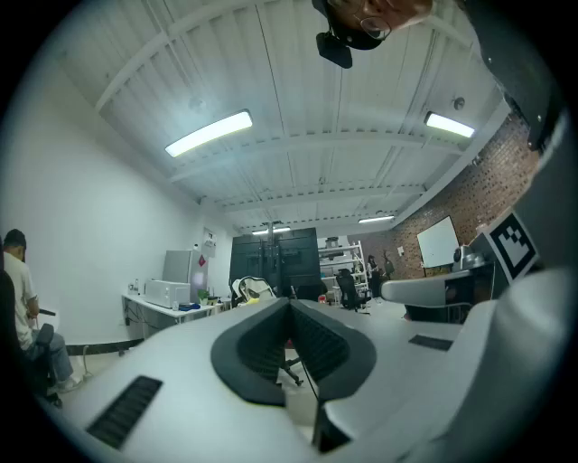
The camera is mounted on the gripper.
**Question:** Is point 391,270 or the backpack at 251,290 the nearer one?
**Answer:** the backpack at 251,290

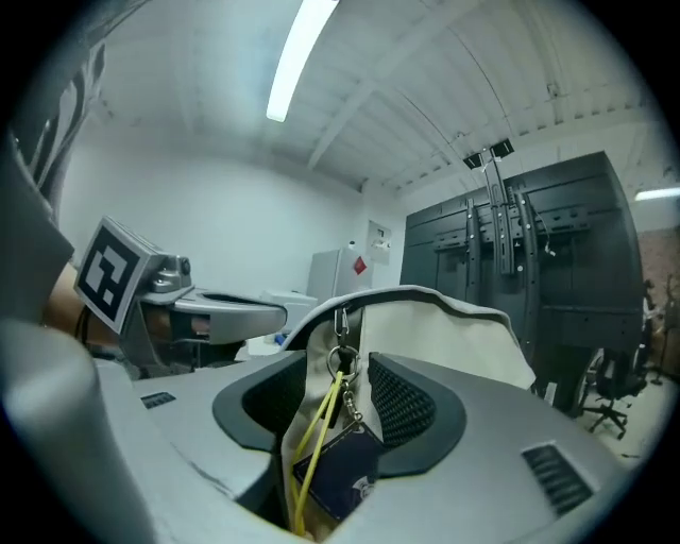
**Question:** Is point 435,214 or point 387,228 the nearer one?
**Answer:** point 435,214

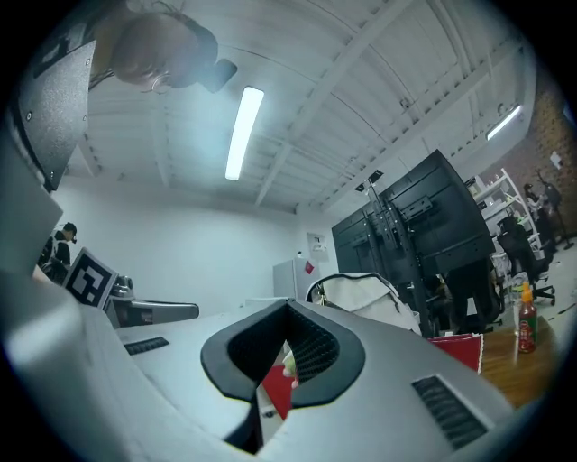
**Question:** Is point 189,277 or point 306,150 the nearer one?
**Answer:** point 189,277

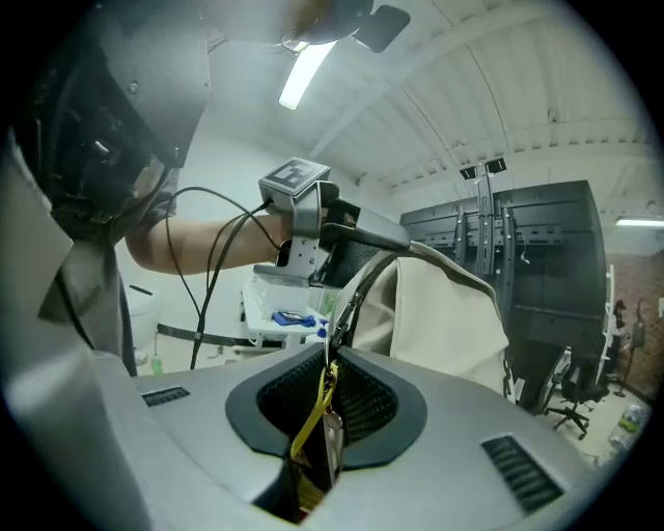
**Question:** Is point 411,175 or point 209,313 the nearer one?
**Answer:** point 209,313

